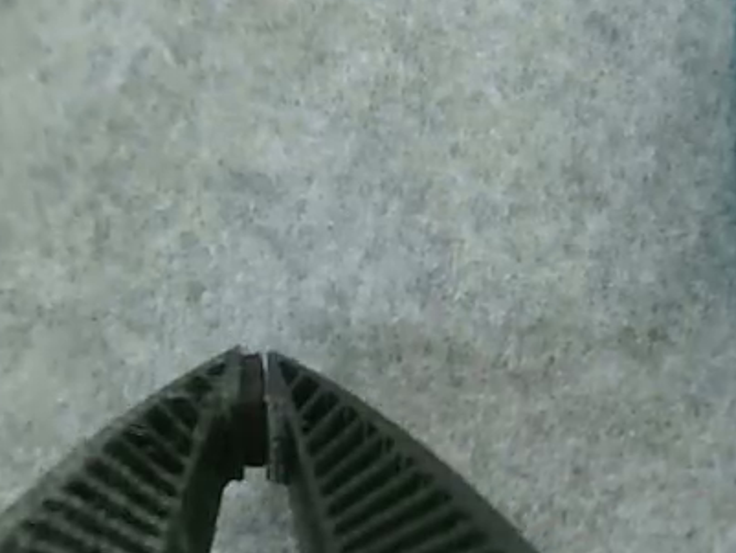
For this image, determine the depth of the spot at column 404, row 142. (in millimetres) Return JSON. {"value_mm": 144}
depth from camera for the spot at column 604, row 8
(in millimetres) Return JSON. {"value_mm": 153}
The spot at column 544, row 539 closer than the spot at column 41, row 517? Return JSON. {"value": false}
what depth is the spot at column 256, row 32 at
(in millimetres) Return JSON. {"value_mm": 139}
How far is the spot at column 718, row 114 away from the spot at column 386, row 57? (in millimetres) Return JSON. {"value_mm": 62}
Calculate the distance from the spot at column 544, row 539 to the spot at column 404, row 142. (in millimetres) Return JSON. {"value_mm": 72}
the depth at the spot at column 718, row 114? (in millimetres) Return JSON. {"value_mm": 157}
